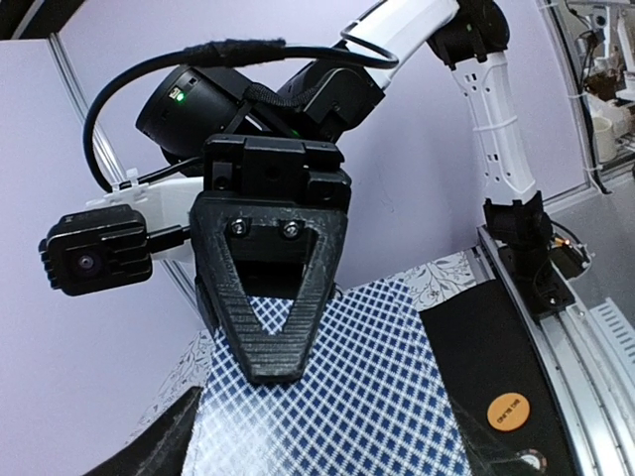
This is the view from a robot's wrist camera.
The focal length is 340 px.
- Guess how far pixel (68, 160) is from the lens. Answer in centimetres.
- about 64.3 centimetres
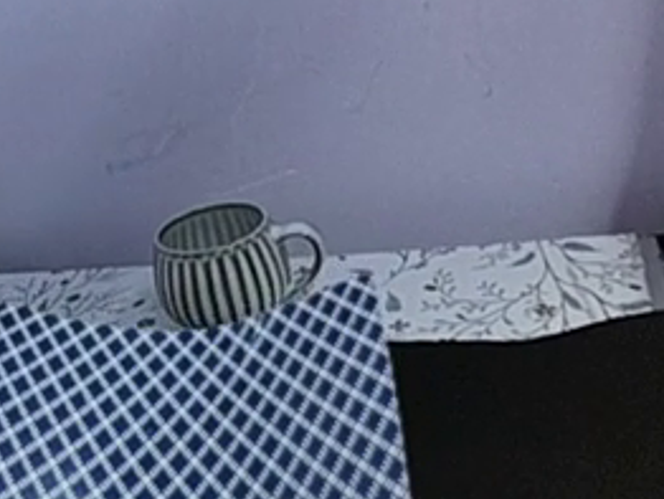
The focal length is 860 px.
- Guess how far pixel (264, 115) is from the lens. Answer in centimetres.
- about 76.3 centimetres
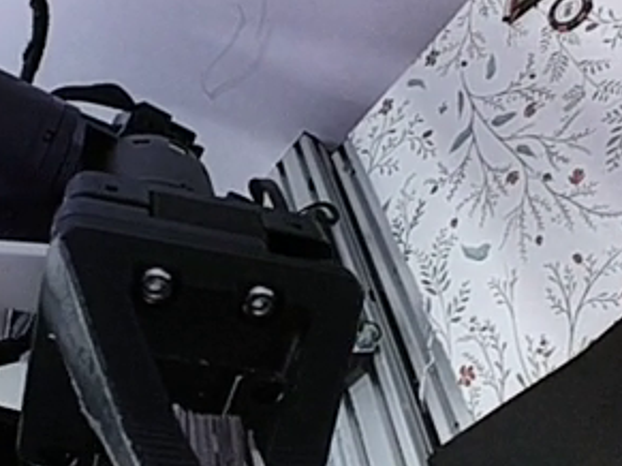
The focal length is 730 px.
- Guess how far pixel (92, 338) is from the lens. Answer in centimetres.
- about 12.1 centimetres
